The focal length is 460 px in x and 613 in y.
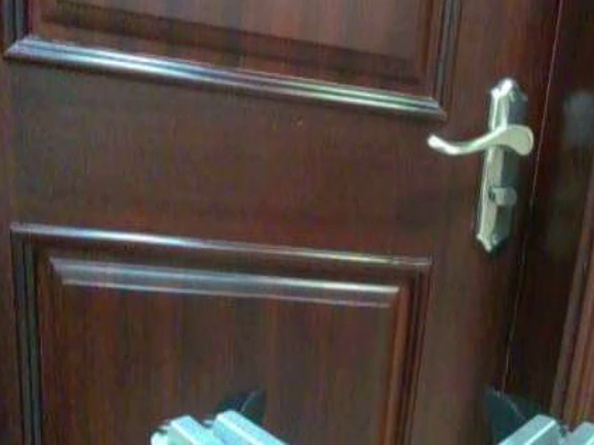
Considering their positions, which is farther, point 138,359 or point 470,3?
point 138,359

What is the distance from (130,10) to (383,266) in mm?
328

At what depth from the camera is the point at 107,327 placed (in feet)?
1.714

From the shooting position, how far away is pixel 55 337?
52.3cm

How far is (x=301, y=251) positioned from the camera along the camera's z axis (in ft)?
1.691

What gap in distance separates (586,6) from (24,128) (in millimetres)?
568

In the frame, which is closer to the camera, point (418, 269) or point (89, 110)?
point (89, 110)

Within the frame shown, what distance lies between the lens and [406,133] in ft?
1.631

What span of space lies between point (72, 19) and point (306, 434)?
16.36 inches

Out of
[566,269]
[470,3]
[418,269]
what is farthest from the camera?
[418,269]

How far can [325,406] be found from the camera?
1.794ft

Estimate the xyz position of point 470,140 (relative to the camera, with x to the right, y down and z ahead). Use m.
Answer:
(0.197, -0.070, 0.500)

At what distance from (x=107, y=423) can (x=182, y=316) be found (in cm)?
12.9

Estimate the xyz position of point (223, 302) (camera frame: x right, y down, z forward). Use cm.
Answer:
(-8.0, 6.7, 52.2)

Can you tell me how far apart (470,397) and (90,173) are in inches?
18.82

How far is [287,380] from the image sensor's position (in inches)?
21.27

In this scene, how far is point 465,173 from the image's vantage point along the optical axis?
1.657 ft

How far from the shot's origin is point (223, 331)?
0.528 meters

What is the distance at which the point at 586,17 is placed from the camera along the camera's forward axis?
1.423 feet

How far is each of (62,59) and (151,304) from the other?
0.202 m

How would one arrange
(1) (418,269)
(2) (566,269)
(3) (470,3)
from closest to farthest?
1. (2) (566,269)
2. (3) (470,3)
3. (1) (418,269)

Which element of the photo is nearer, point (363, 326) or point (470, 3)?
point (470, 3)

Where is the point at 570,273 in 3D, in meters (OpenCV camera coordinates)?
(0.280, 0.039, 0.434)
